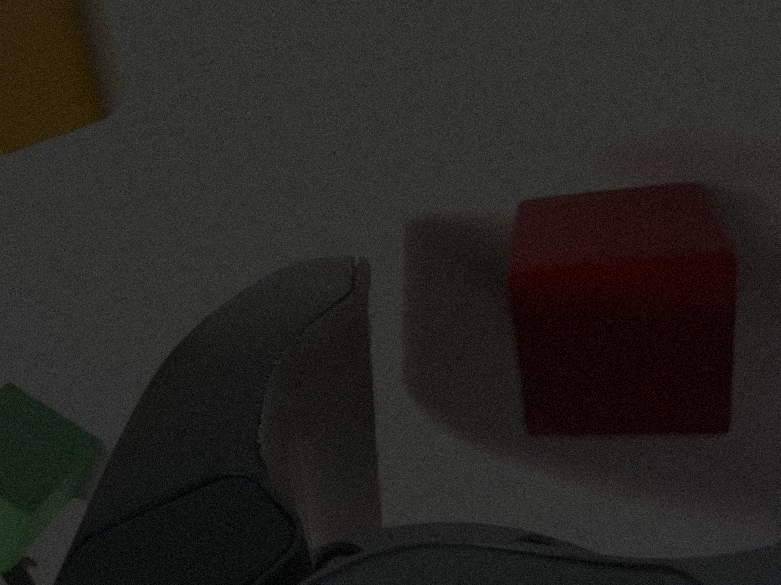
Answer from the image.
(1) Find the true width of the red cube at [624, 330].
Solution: 3.9 centimetres wide.
